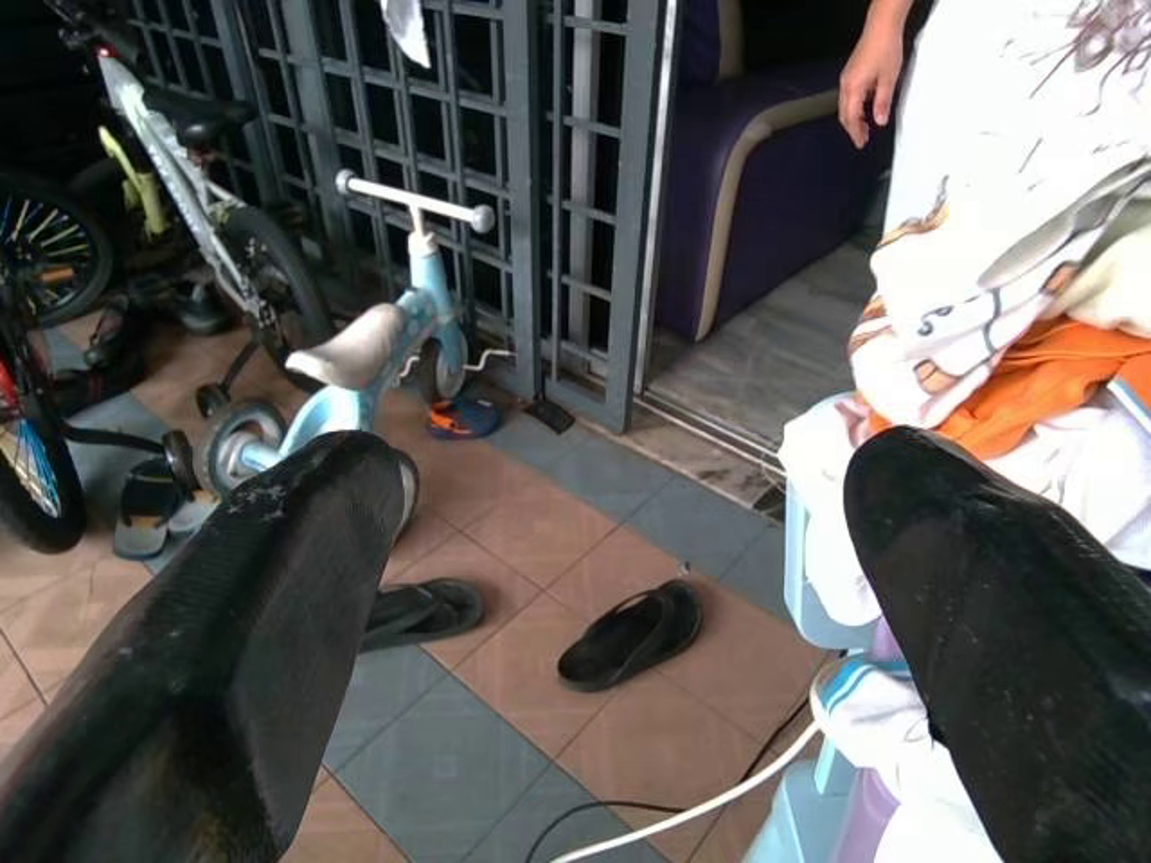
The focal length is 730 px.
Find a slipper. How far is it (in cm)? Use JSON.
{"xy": [630, 633], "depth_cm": 98.2}
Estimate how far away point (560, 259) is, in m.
1.272
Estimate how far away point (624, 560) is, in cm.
112.3
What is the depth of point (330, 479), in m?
0.080
